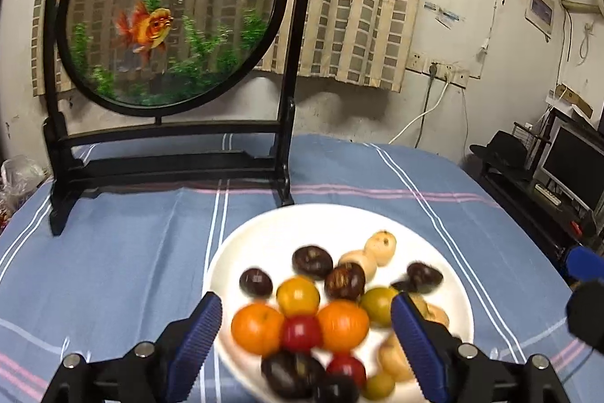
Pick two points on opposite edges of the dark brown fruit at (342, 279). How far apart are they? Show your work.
Physical size ≈ 3.7 cm
Opposite edges: (325, 278), (365, 282)
Apparent size = √((365 - 325)² + (282 - 278)²) = 40 px
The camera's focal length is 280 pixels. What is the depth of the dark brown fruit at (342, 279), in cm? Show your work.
Distance = focal length × physical size / apparent size = 280 × 3.7 / 40 = 25.9 cm
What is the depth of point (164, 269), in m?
0.257
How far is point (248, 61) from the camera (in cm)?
29.1
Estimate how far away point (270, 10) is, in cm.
25.6
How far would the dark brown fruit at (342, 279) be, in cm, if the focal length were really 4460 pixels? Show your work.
Distance = focal length × physical size / apparent size = 4460 × 3.7 / 40 = 412.6 cm
